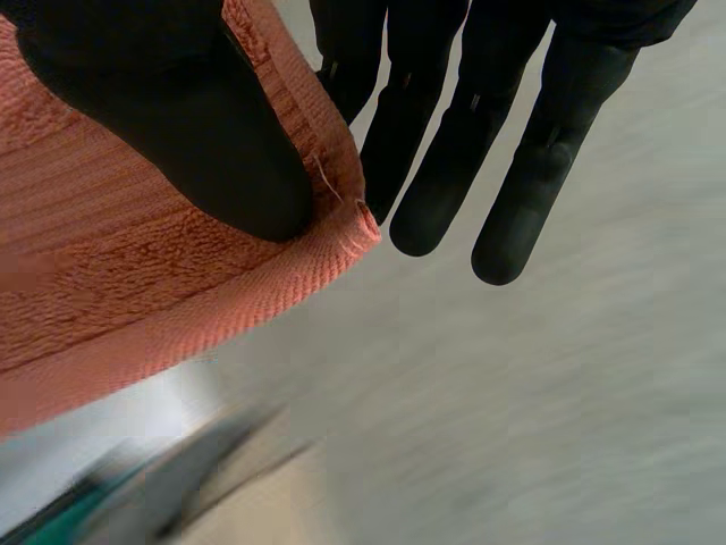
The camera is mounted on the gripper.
Question: Between the spot at 503,444 and the spot at 699,172, which is at greater depth? Reply in plain English.
Answer: Of the spot at 503,444 and the spot at 699,172, the one with the larger depth is the spot at 503,444.

Question: Tell me the distance from the viewpoint to the spot at 508,405. Report lengths in centimeters. Reply in plain English.
Answer: From the viewpoint of this photo, the spot at 508,405 is 51.8 cm away.

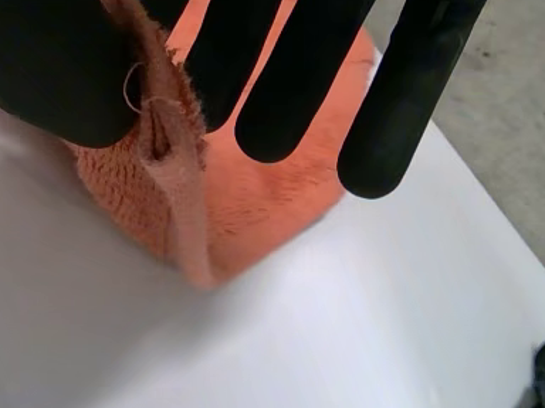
Question: Between the spot at 483,342 and the spot at 528,302, which is at greater depth? Reply in plain English.
Answer: Of the spot at 483,342 and the spot at 528,302, the one with the larger depth is the spot at 528,302.

Question: Tell me the distance from the viewpoint to the spot at 469,12. Report lengths in centimeters. Reply in plain English.
Answer: From the viewpoint of this photo, the spot at 469,12 is 11.9 cm away.

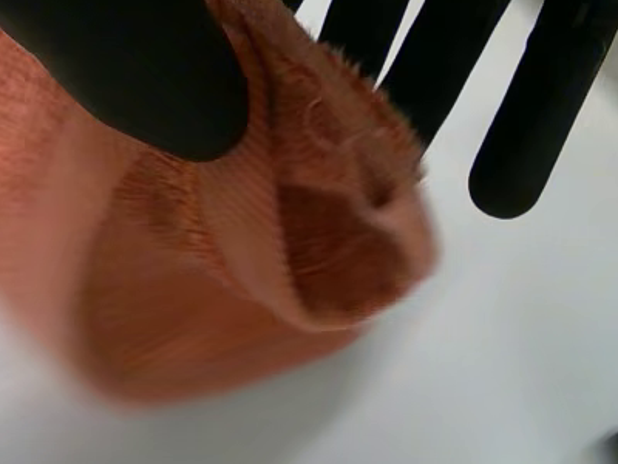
Question: Between the spot at 535,116 and the spot at 421,299, which is at greater depth? Reply in plain English.
Answer: Of the spot at 535,116 and the spot at 421,299, the one with the larger depth is the spot at 421,299.

Question: Tell me the distance from the viewpoint to the spot at 509,255. Report lengths in centimeters. Reply in plain English.
Answer: From the viewpoint of this photo, the spot at 509,255 is 32.6 cm away.

